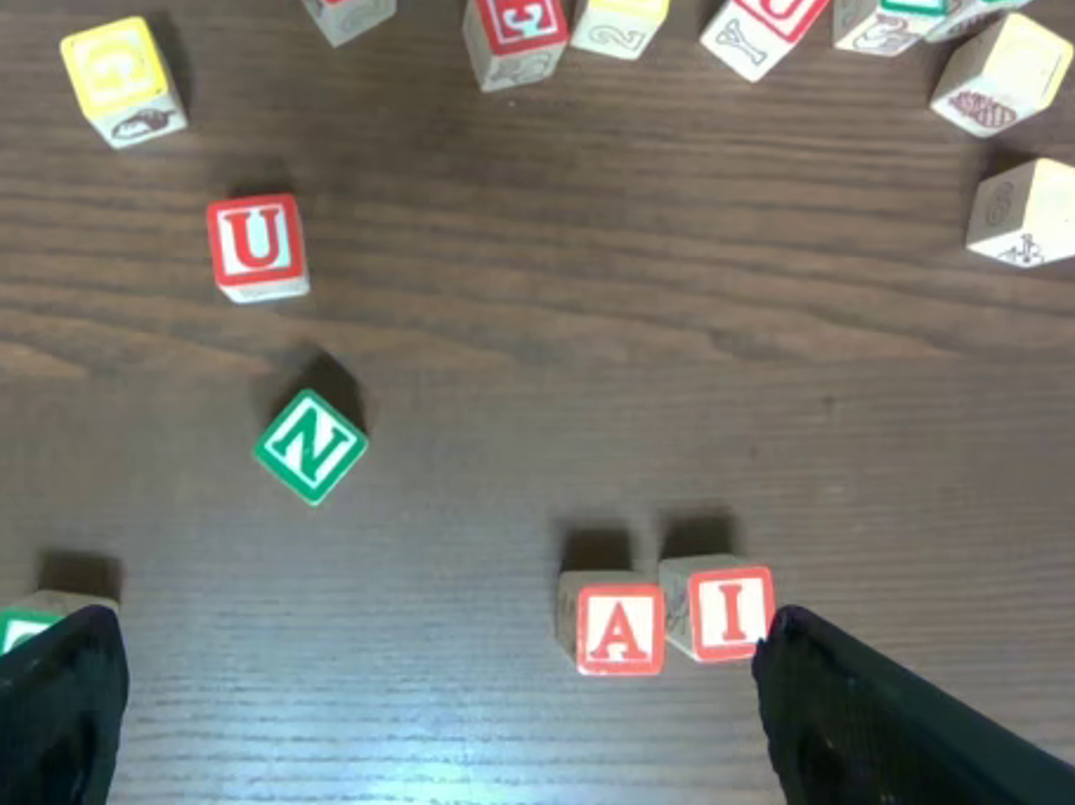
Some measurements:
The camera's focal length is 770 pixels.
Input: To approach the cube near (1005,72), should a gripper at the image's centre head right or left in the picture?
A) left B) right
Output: B
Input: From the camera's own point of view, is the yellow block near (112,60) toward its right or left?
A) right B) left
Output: B
